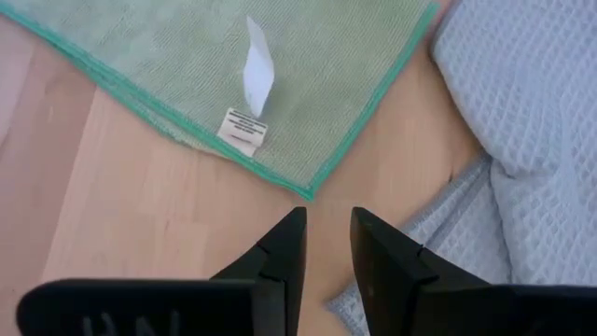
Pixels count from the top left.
The image puts the grey towel seen at (x=532, y=112) at a depth of 18 cm.
Horizontally, the grey towel seen at (x=532, y=112) is offset from the gripper to the right.
To bring the jaws onto the grey towel seen at (x=532, y=112) vertically in the wrist view, the gripper should travel 3 cm up.
